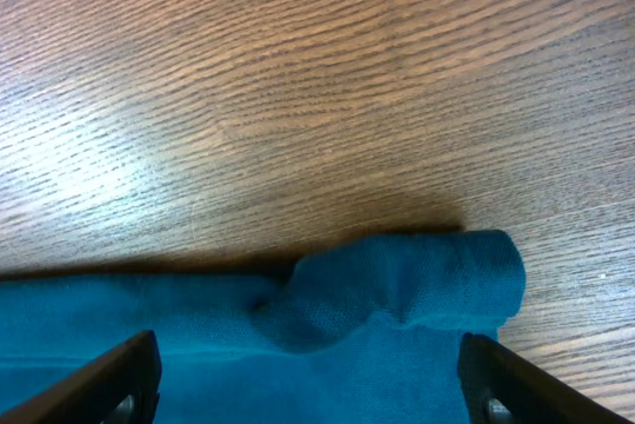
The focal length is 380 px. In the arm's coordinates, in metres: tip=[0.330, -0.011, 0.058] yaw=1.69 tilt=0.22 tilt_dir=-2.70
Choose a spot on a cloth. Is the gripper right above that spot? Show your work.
Cloth: at (359, 348)
Spot straight below the gripper: (326, 282)
Offset right in the image ≈ 0.014 m
Offset up in the image ≈ -0.037 m
Image right, in the arm's axes = (cos(yaw), sin(yaw)) = (cos(1.69), sin(1.69)) = (-0.119, 0.993)
Image up, in the arm's axes = (-sin(yaw), cos(yaw)) = (-0.993, -0.119)
Move = offset right · image right + offset up · image up = 0.014 · (-0.119, 0.993) + (-0.037) · (-0.993, -0.119) = (0.035, 0.018) m
New position = tip + move = (0.330, -0.011) + (0.035, 0.018) = (0.365, 0.007) m
Length of the move = √(0.035² + 0.018²) = 0.039 m
Lined up (within 0.02 m)? 0.039 ≥ 0.02, so no
